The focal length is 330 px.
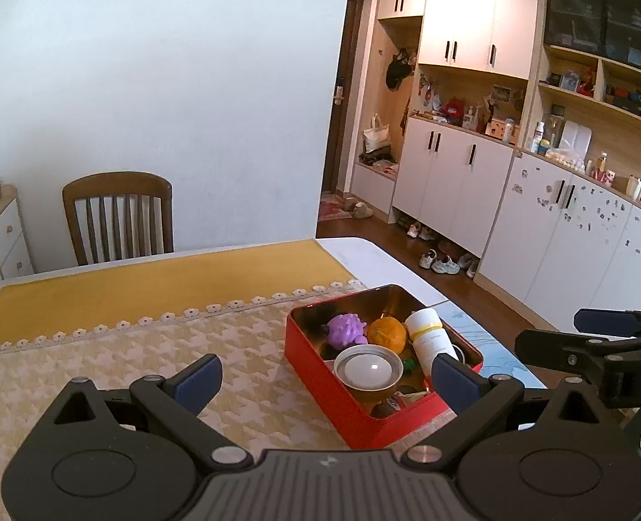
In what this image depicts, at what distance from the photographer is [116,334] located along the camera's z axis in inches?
15.30

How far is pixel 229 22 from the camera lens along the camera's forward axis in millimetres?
935

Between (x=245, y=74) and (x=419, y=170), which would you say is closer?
(x=245, y=74)

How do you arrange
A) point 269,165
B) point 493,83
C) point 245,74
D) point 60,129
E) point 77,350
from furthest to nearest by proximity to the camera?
point 493,83, point 269,165, point 245,74, point 60,129, point 77,350

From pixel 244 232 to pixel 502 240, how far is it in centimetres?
156.9

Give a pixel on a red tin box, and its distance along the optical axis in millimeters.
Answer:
[326,389], 326 millimeters

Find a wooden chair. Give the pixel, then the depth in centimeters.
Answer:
(117, 216), 103.7 centimeters

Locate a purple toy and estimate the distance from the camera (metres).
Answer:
(346,330), 0.394 metres

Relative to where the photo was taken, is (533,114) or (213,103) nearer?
(213,103)

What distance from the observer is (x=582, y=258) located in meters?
1.44

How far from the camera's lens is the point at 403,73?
269.7 cm

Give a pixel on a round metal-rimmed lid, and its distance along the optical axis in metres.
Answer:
[369,367], 0.352 metres

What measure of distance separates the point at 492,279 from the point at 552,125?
1.13 metres

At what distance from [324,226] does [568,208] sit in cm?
183.7

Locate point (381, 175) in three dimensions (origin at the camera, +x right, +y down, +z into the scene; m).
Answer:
(0.540, -0.761, 2.870)

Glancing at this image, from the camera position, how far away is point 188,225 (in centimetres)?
124.4

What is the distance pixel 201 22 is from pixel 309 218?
0.98m

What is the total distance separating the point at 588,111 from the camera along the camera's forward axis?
4.626ft

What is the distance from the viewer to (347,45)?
2.66m

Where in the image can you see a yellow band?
(424, 330)

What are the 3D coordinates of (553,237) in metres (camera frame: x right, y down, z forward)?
(1.341, -0.153, 1.586)

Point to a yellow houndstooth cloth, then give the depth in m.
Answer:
(107,372), 0.330 m

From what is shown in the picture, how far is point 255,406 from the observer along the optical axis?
33.5 centimetres
